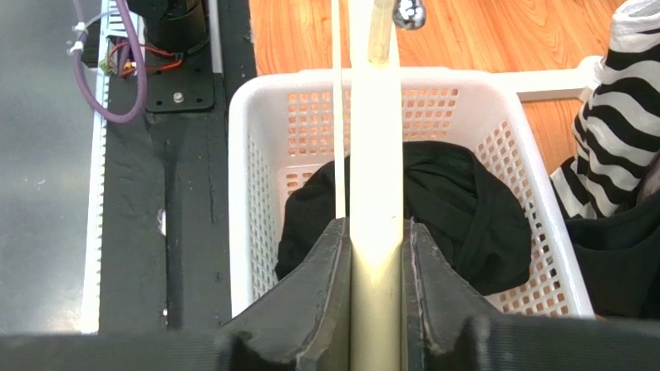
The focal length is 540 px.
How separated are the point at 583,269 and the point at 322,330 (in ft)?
1.374

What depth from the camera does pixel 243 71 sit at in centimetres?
61.4

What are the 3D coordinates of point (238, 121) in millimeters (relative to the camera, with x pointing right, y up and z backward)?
(-75, 53, -455)

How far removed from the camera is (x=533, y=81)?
24.22 inches

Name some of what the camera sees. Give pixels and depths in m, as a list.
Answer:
- basket (248, 186): 0.445 m

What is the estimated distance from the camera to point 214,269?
19.71 inches

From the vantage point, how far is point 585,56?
24.89 inches

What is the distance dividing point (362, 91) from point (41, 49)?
22.96 inches

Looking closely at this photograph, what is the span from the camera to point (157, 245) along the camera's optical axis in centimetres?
50.5

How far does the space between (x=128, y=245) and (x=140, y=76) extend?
171mm

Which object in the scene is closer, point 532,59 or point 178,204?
point 178,204

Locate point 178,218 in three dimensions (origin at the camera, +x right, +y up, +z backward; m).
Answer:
(-0.142, -0.031, -0.521)

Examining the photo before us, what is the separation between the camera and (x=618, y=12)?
0.307 meters

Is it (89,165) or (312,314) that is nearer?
(312,314)

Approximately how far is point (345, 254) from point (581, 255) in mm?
372

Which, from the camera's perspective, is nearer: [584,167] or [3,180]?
[584,167]

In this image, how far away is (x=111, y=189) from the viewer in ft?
1.732

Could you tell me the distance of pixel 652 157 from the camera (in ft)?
1.232
